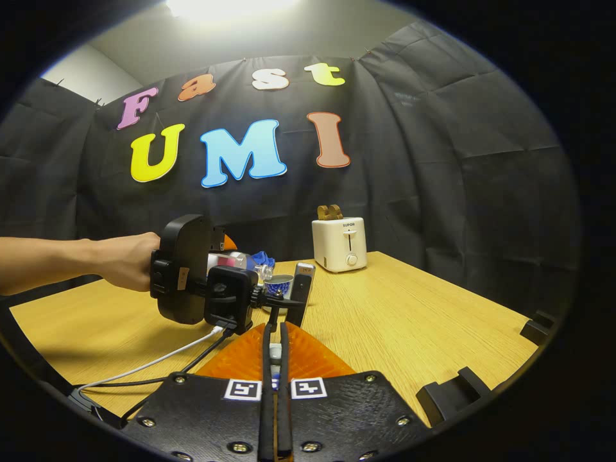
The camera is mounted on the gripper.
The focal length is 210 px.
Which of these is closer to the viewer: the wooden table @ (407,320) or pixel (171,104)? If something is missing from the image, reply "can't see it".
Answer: Closer: the wooden table @ (407,320)
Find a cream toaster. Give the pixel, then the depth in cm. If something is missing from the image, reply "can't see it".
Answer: (340,244), 55.9 cm
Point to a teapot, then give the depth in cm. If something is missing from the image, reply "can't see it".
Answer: can't see it
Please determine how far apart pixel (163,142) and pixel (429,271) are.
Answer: It comes to 129.7 cm.
